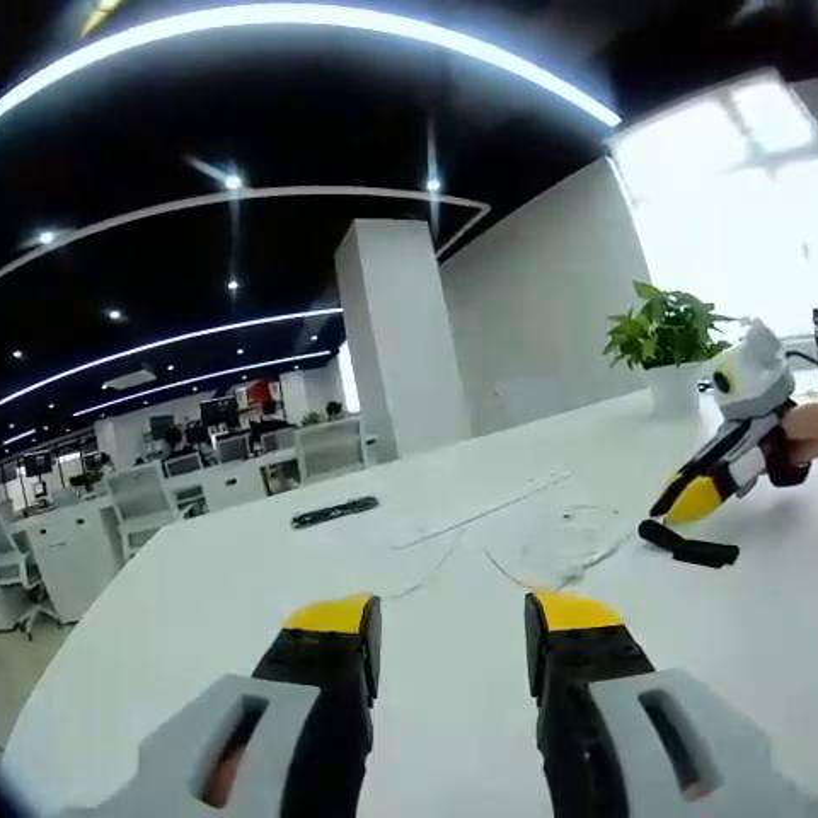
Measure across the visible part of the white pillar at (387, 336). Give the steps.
True size ≈ 86.0 cm
Opposite edges: (350, 345), (448, 324)
Size in pixels = √((448 - 350)² + (345 - 324)²) = 100 px
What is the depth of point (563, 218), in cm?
247.3
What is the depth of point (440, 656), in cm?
19.4
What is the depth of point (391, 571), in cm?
33.7
